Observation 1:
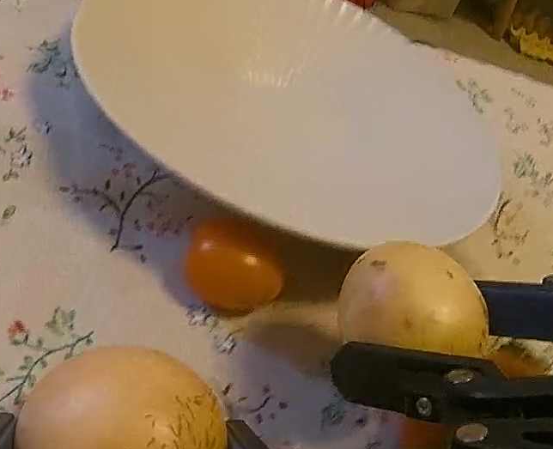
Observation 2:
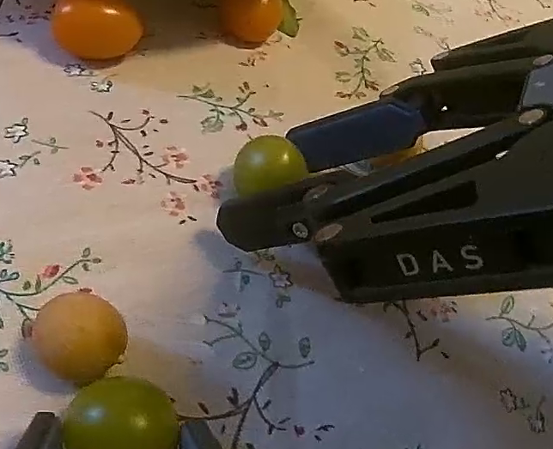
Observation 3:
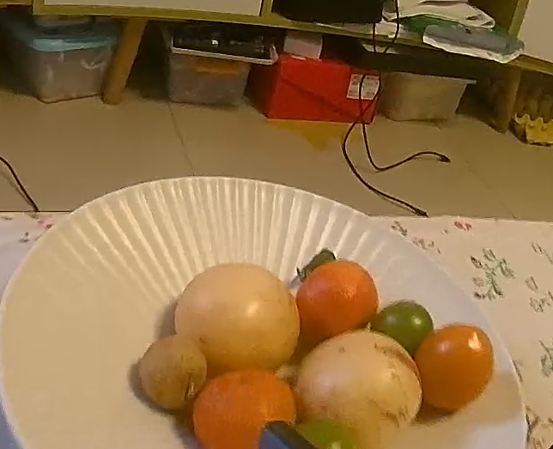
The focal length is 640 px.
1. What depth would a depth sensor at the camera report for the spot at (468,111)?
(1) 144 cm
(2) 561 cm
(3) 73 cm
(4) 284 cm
1
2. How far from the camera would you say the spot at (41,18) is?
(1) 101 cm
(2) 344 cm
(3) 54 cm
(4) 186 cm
1
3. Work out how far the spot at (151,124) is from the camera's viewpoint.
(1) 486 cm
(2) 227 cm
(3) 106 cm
3
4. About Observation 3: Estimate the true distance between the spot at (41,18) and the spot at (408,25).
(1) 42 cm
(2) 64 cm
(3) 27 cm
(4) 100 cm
2
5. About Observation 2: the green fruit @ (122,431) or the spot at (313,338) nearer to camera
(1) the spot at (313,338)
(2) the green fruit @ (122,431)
2
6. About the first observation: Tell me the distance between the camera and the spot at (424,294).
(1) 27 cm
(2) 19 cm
2
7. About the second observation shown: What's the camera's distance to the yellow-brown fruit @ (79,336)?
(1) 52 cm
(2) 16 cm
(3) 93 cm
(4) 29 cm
2
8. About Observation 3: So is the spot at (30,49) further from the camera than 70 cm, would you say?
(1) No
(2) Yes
2
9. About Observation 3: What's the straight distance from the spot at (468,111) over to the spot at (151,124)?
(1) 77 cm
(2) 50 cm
1
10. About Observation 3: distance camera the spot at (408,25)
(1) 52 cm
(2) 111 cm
2
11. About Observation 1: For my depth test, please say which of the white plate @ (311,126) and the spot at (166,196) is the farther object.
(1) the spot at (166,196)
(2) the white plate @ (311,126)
2
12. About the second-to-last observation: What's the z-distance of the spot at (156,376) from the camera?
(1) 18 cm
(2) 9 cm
1
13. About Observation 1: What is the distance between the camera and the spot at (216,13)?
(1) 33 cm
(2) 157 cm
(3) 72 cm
1
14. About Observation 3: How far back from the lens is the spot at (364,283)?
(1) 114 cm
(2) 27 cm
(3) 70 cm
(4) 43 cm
2
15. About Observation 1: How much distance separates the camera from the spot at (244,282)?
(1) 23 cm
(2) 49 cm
1
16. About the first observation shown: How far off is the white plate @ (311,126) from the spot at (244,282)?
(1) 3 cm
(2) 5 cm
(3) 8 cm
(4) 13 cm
4
